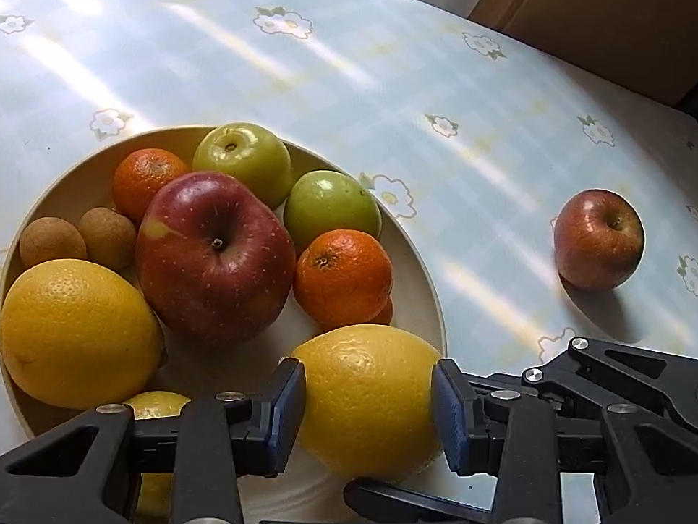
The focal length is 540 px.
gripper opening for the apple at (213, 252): 0.062 m
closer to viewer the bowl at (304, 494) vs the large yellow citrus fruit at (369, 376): the large yellow citrus fruit
